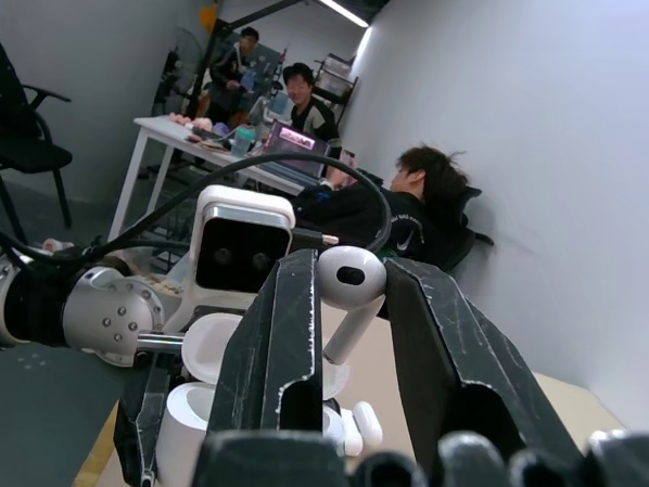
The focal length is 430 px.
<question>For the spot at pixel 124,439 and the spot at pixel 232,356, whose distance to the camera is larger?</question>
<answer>spot at pixel 124,439</answer>
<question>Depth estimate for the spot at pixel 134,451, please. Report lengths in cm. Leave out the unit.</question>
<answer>13.2</answer>
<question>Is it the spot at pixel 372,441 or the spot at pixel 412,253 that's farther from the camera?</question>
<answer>spot at pixel 412,253</answer>
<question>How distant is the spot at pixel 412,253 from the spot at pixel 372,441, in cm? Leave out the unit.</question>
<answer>110.4</answer>
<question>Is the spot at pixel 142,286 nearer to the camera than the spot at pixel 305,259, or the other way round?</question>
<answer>spot at pixel 305,259</answer>
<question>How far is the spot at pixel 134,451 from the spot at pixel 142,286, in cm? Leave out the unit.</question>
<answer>14.9</answer>
